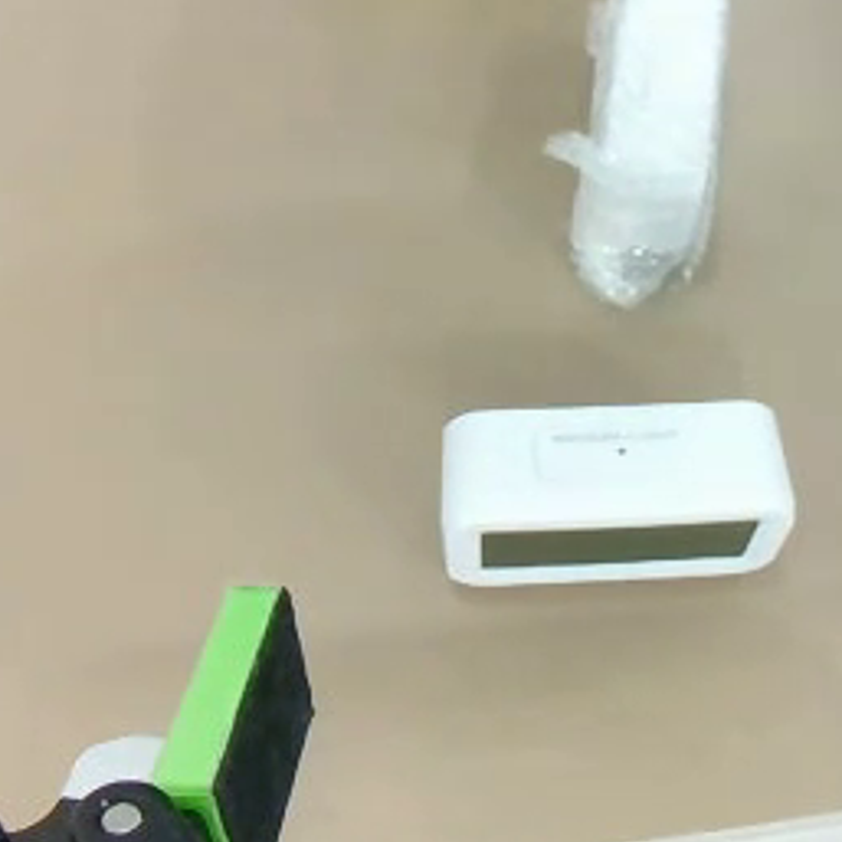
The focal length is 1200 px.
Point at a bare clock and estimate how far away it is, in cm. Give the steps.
Position in the image: (620, 496)
Opposite edges: (442, 500), (789, 486)
Size in the image = √((789 - 442)² + (500 - 486)²) = 347 px
Actual size ≈ 13.1 cm
Depth = focal length × actual size / size in the image = 1200 × 13.1 / 347 = 45.3 cm
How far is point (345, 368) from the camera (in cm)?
53.8
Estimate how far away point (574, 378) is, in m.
0.545
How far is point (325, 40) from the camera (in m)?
0.647
